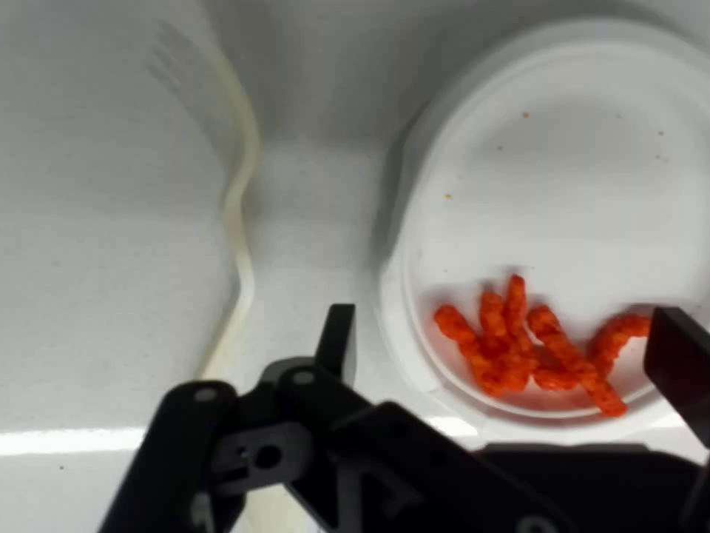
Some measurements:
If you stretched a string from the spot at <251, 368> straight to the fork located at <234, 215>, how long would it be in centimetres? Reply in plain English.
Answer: Somewhere around 5.7 centimetres.
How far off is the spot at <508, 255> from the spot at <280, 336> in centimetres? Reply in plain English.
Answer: About 8.6 centimetres apart.
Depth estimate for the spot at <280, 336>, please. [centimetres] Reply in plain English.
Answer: Roughly 19.4 centimetres.
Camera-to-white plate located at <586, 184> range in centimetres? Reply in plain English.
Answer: Looks like 18.9 centimetres.
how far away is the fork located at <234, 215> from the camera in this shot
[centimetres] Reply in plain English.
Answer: The fork located at <234, 215> sits about 17.3 centimetres away.
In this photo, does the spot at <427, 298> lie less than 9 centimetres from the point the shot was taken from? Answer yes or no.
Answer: no
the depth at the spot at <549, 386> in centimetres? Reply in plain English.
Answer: 19.5 centimetres, roughly.
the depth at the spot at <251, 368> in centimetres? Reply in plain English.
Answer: Around 19.5 centimetres.
